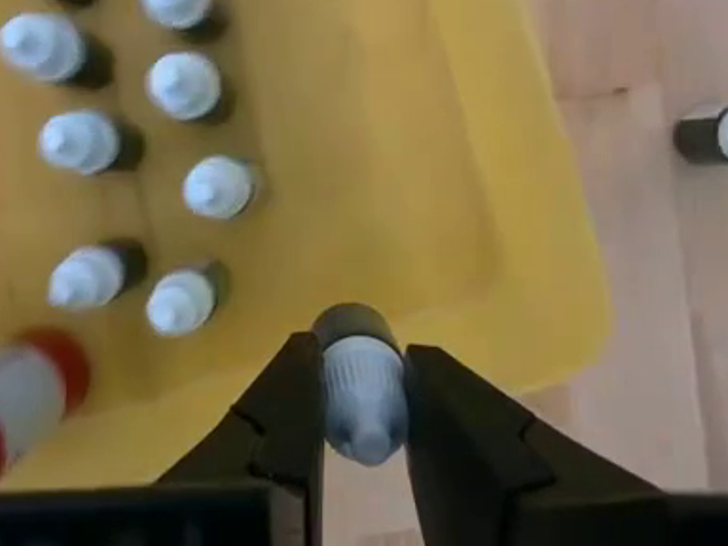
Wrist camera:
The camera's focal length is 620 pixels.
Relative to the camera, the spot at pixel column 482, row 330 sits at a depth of 9 inches.
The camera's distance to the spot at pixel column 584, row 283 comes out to 9 inches.
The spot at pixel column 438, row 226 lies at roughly 8 inches from the camera.
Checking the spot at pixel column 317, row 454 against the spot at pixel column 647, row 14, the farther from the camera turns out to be the spot at pixel column 647, row 14.
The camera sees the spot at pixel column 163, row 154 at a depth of 8 inches.
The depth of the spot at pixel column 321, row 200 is 8 inches.
